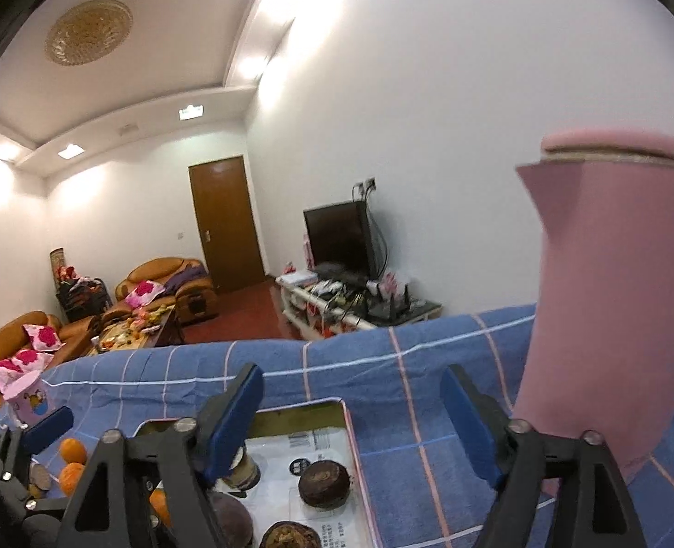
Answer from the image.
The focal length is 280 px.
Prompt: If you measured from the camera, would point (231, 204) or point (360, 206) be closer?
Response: point (360, 206)

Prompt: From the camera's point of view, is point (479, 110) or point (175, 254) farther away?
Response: point (175, 254)

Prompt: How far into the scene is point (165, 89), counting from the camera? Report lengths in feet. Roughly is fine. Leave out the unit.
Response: 8

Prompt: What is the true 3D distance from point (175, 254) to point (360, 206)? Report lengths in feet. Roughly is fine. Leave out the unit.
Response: 11

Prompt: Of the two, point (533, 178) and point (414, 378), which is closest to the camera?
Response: point (533, 178)

